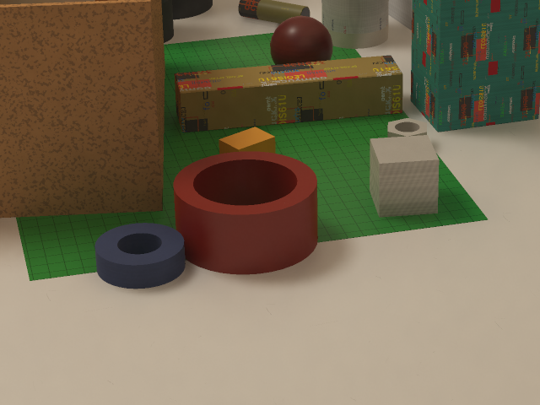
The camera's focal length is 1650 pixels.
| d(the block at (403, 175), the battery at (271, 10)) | 0.4 m. |
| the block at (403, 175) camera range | 1.2 m. |
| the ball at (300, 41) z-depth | 1.5 m. |
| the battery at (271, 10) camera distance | 1.6 m. |
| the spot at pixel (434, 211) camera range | 1.3 m. |
